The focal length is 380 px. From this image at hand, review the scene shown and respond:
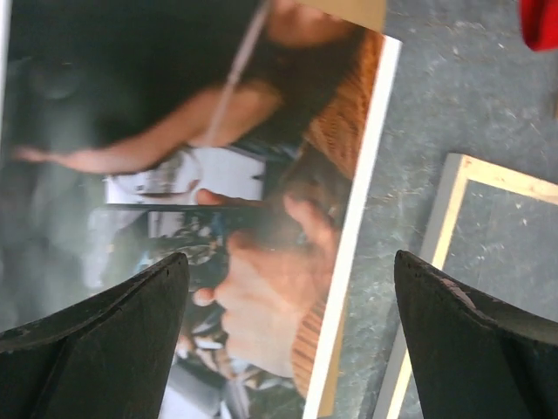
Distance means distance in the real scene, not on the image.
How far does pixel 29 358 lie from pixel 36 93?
248 mm

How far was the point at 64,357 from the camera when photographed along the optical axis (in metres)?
0.069

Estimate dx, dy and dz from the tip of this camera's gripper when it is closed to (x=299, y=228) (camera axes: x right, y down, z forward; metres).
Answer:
(0.014, -0.002, 0.185)

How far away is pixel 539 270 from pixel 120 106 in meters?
0.507

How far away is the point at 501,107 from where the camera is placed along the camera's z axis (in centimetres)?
38.9

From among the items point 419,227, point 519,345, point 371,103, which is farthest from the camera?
point 419,227

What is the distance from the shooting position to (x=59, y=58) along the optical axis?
25.3 centimetres

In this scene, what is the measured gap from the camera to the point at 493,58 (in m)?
0.372

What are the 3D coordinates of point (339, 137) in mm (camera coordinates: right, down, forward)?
(53, -63, 329)

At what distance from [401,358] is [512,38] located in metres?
0.354

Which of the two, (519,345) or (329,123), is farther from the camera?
(329,123)

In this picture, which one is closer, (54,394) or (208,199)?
(54,394)

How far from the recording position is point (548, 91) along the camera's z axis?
1.336ft

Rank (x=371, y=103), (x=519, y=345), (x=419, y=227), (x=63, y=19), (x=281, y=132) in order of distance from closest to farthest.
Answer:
1. (x=519, y=345)
2. (x=63, y=19)
3. (x=281, y=132)
4. (x=371, y=103)
5. (x=419, y=227)

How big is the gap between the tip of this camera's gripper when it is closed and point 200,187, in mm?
168

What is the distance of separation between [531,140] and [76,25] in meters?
0.452

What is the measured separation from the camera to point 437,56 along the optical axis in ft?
1.148

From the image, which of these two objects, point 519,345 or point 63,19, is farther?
point 63,19

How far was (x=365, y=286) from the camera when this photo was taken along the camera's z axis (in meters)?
0.376

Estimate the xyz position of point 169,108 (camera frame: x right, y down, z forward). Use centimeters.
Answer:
(-8.0, -7.4, 28.1)

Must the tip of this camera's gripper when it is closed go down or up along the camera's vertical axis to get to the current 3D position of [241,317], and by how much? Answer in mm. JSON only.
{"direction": "down", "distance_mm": 76}

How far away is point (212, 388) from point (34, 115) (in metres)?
0.256

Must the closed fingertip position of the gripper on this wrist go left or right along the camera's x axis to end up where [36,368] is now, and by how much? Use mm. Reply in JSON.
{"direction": "left", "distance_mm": 43}

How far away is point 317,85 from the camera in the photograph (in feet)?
1.027

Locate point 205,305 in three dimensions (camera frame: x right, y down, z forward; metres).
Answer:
(-0.062, 0.080, 0.319)

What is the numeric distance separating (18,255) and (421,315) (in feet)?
0.899

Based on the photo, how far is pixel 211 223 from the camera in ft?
1.010
